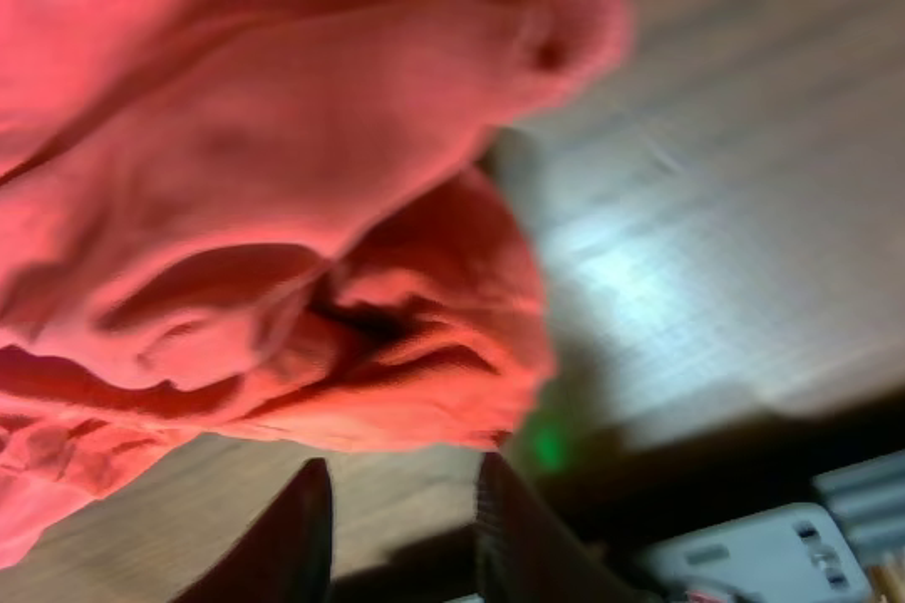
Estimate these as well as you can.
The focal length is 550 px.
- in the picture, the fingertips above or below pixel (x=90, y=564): above
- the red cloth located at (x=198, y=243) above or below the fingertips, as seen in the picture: above
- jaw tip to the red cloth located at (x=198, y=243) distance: 7.1 centimetres
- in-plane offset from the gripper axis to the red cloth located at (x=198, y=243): 4.5 centimetres left, 3.2 centimetres up
